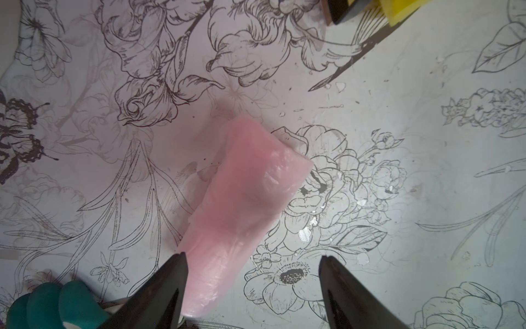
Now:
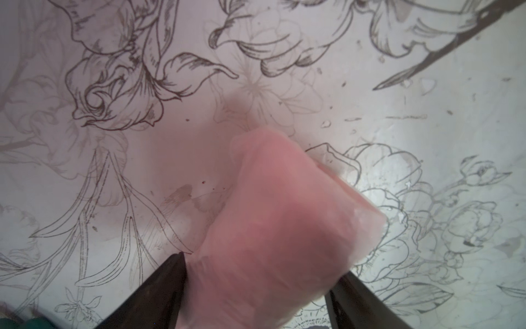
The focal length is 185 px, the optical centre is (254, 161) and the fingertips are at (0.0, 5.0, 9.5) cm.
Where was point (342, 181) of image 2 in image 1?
[297, 152]
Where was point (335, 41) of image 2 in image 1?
[282, 64]
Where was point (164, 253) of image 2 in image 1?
[177, 216]
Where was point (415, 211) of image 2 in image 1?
[348, 170]
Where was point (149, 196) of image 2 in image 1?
[167, 171]
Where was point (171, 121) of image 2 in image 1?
[183, 118]
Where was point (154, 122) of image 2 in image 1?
[171, 120]
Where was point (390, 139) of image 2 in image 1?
[323, 121]
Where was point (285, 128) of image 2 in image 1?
[257, 118]
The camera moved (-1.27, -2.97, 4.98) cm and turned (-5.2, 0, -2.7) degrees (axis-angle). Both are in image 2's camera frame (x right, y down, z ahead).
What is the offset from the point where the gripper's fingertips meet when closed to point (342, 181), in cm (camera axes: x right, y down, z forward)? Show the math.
Match in image 1: (297, 152)
Lens distortion: small
Without the rotation = (297, 152) rotated by (5.2, 0, 2.7) degrees = (298, 137)
Disparity in x = 298 - 342 = -44 px
Pixels from centre = 298 - 254 = 44 px
Depth = (focal length * move right - pixels from centre * move ahead) / disparity = (185 * (-1.27) - 44 * 4.98) / (-44) = (-234.95 - 219.12) / (-44) = -454.07 / (-44) = 10.3 cm
Right of the camera = (x - centre x) * depth / focal length = (342 - 254) * 10.3 / 185 = 4.9 cm
Down from the camera = (y - centre y) * depth / focal length = (181 - 161) * 10.3 / 185 = 1.1 cm
Offset = (right, down, depth) - fingertips = (4.9, 1.1, 10.3) - (0.0, 5.0, 9.5) = (4.9, -3.9, 0.8) cm
Would the fingertips close on that exact spot? no
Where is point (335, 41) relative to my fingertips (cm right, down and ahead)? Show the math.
Match in image 1: (282, 64)
Lens distortion: small
Without the rotation = (282, 64) rotated by (5.2, 0, 2.7) degrees = (289, 43)
Disparity in x = 289 - 335 = -46 px
Pixels from centre = 289 - 254 = 35 px
Depth = (focal length * move right - pixels from centre * move ahead) / disparity = (185 * (-1.27) - 35 * 4.98) / (-46) = (-234.95 - 174.3) / (-46) = -409.25 / (-46) = 8.9 cm
Right of the camera ~ 3.9 cm
Down from the camera ~ -5.4 cm
Offset = (right, down, depth) - fingertips = (3.9, -5.4, 8.9) - (0.0, 5.0, 9.5) = (3.9, -10.4, -0.6) cm
Would the fingertips close on that exact spot? no
